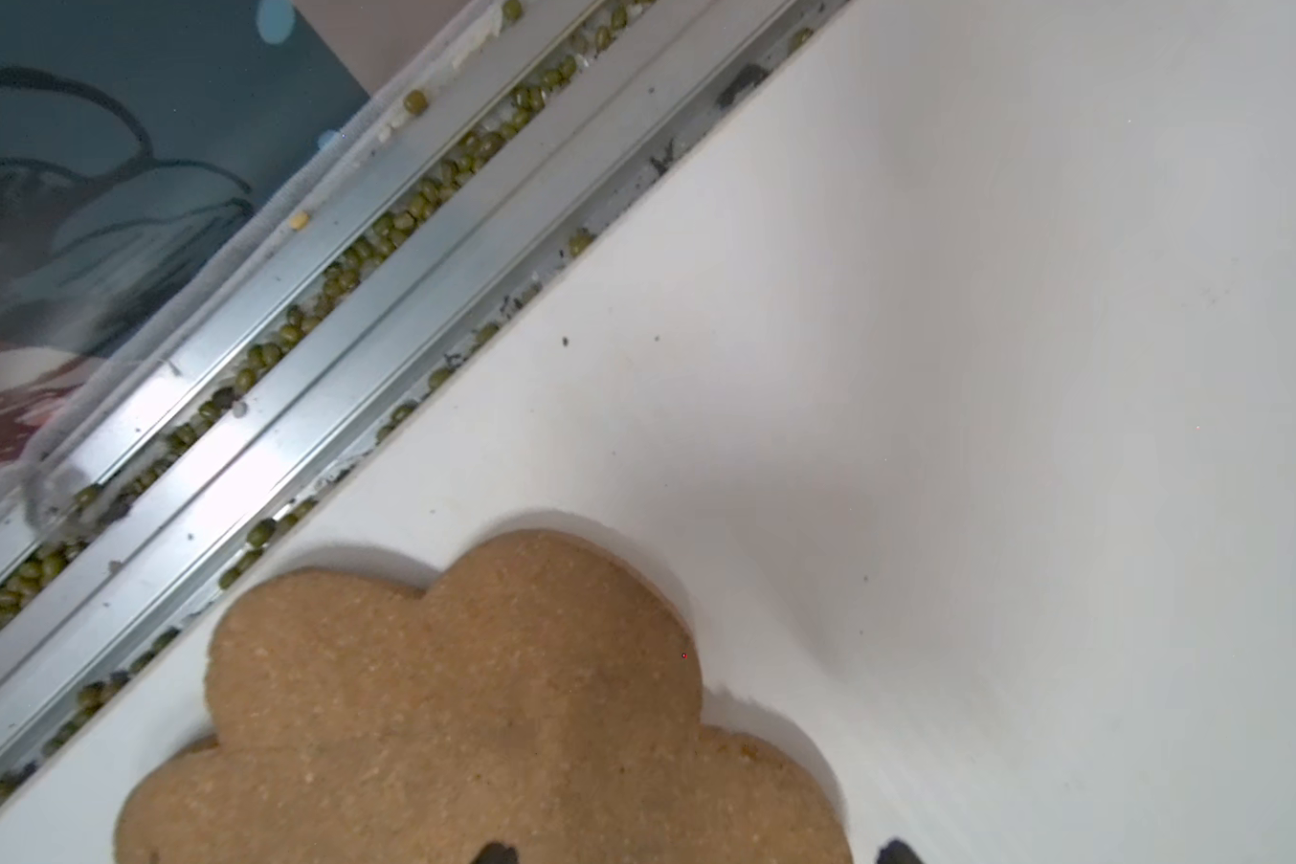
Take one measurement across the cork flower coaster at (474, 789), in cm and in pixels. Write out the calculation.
True size ≈ 12.2 cm
Edge pixels: (122, 812), (833, 812)
Size in pixels = 833 − 122 = 711 px
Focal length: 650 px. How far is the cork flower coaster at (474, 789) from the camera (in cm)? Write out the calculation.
Depth = focal length × true size / size in pixels = 650 × 12.2 / 711 = 11.2 cm
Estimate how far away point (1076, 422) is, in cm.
11.7
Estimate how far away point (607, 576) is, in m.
0.110
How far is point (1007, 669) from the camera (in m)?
0.120
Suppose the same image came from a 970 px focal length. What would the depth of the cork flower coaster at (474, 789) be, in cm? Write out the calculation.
Depth = focal length × true size / size in pixels = 970 × 12.2 / 711 = 16.6 cm
